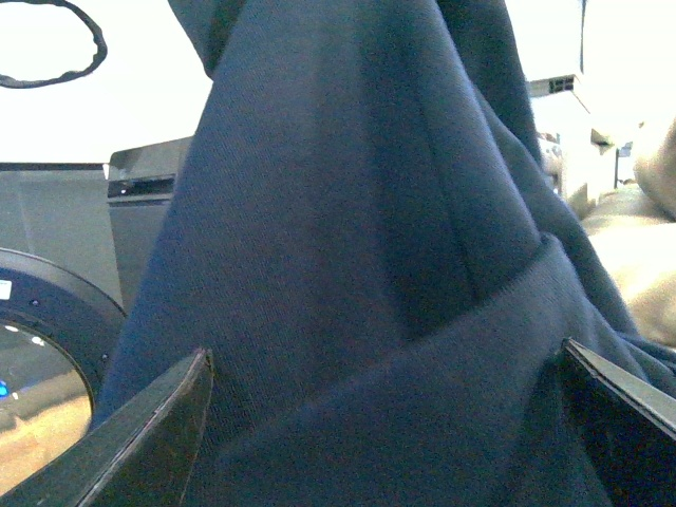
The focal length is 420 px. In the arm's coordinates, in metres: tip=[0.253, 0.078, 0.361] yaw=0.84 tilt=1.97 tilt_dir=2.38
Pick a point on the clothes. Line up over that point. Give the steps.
Clothes: pixel (359, 232)
Spot straight below the gripper: (371, 365)
Error right in the picture ≈ -0.001 m
Error up in the picture ≈ 0.019 m
Picture right, in the arm's axes = (cos(yaw), sin(yaw)) = (cos(0.84), sin(0.84)) = (0.667, 0.745)
Picture up, in the arm's axes = (-sin(yaw), cos(yaw)) = (-0.745, 0.667)
Move = error right * picture right + error up * picture up = -0.001 * (0.667, 0.745) + 0.019 * (-0.745, 0.667) = (-0.015, 0.012) m
Target = tip + move = (0.253, 0.078) + (-0.015, 0.012) = (0.238, 0.090) m
Distance to move = sqrt((-0.015)^2 + 0.012^2) = 0.019 m
Already lined up (within 0.02 m)? 0.019 < 0.02, so yes
